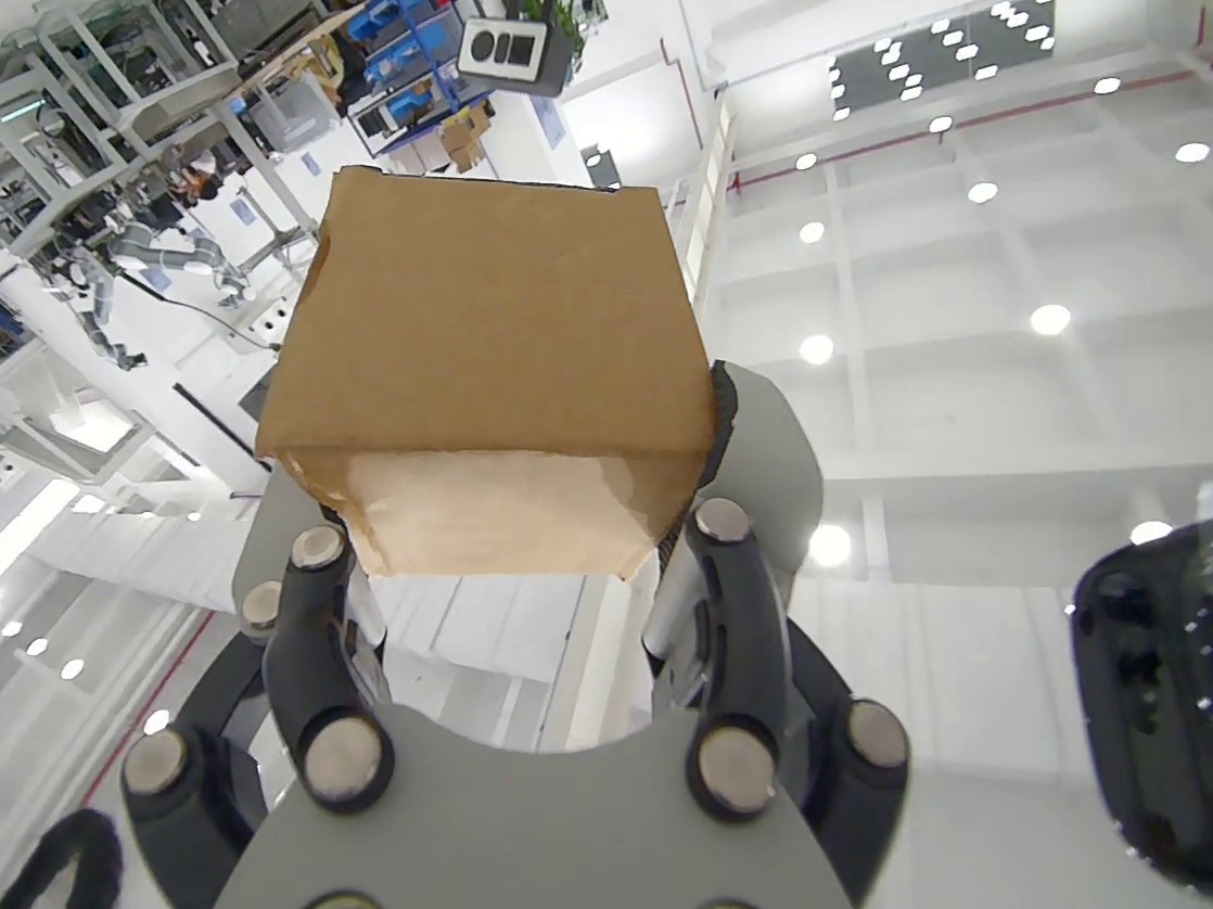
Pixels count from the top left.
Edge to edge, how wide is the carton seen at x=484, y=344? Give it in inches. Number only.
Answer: 3.2
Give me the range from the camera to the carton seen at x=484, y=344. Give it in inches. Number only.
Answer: 3.9
